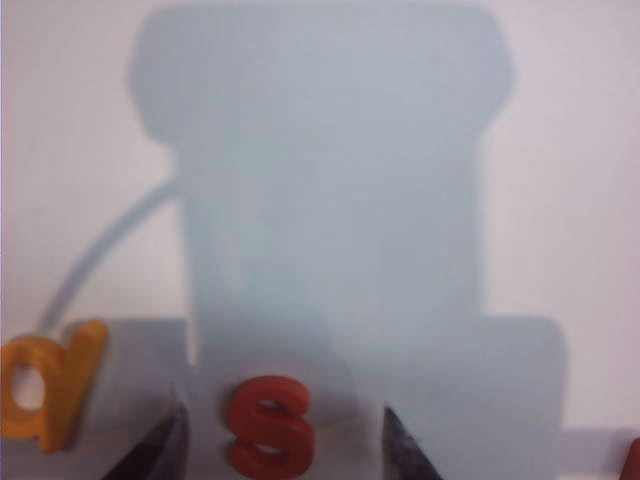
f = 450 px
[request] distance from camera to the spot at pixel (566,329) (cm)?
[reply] ~10.9 centimeters
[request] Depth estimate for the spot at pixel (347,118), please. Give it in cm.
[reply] ~10.1 centimeters
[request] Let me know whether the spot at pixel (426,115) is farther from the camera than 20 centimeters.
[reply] No
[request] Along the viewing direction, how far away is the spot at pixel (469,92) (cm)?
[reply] ~10.1 centimeters
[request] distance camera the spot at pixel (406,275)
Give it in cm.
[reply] ~10.6 centimeters
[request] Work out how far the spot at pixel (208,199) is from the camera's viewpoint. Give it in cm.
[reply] ~10.3 centimeters
